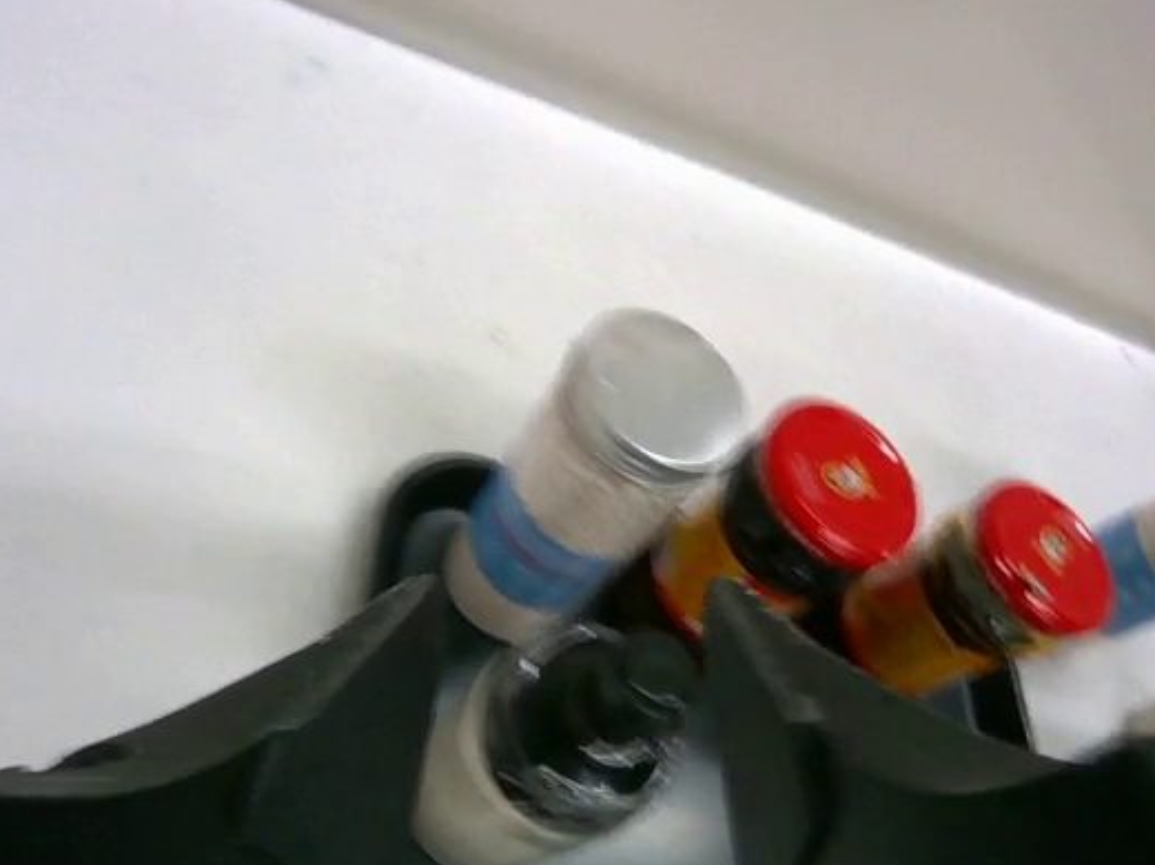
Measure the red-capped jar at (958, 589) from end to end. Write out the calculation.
Real size ≈ 10.8 cm
Edges: (843, 633), (1094, 538)
Apparent size = sqrt((1094 - 843)^2 + (633 - 538)^2) = 268 px
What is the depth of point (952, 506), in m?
0.537
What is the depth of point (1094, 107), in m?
0.590
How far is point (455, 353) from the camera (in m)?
0.430
